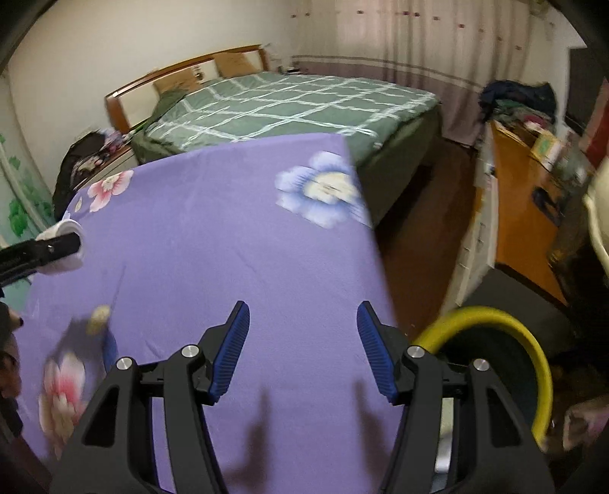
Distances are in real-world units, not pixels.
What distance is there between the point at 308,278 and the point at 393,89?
6.064ft

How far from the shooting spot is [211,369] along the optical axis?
6.8 cm

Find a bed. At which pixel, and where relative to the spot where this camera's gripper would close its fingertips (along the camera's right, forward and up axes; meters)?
[289,108], offset (-0.069, 0.966, 0.788)

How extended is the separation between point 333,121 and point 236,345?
0.983 meters

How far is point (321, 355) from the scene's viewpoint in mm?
158

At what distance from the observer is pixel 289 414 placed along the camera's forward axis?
5.15 inches

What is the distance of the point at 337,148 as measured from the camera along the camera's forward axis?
1.074 ft

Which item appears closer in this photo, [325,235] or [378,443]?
[378,443]

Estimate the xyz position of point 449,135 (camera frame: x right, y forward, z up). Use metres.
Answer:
(1.640, 2.007, 1.271)

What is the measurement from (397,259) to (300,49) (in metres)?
3.097

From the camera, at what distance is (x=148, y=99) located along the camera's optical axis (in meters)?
1.474

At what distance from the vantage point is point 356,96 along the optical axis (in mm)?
1202

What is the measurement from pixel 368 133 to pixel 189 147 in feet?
2.557

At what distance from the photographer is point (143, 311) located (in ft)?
0.620

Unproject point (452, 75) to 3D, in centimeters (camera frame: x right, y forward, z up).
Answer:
(156.6, 154.6, 180.9)

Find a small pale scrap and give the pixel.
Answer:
[98,314]

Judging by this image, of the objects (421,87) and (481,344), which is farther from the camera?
(421,87)

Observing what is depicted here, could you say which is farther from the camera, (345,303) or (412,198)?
(412,198)

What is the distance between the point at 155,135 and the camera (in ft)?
3.927
